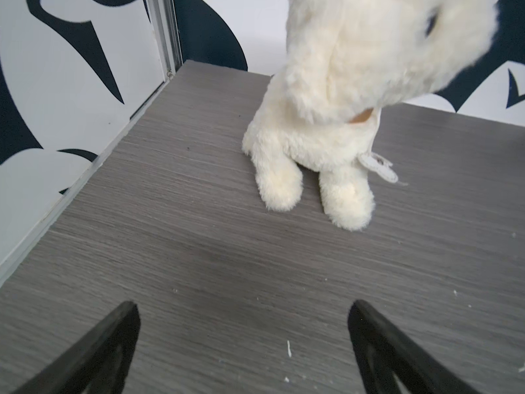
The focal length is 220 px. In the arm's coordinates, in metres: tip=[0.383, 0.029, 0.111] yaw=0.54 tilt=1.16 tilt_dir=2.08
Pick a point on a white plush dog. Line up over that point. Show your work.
White plush dog: at (375, 52)
Where the gripper would land: (232, 344)
Error right in the picture: about 0.059 m
Error up in the picture: about 0.086 m
Picture right, in the arm's axes = (cos(yaw), sin(yaw)) = (cos(0.54), sin(0.54)) = (0.858, 0.514)
Picture up, in the arm's axes = (-sin(yaw), cos(yaw)) = (-0.514, 0.858)
Move = error right * picture right + error up * picture up = 0.059 * (0.858, 0.514) + 0.086 * (-0.514, 0.858) = (0.006, 0.104) m
New position = tip + move = (0.383, 0.029) + (0.006, 0.104) = (0.389, 0.133) m
Length of the move = sqrt(0.006^2 + 0.104^2) = 0.104 m
Lined up to begin with (within 0.02 m)? 0.104 >= 0.02, so no
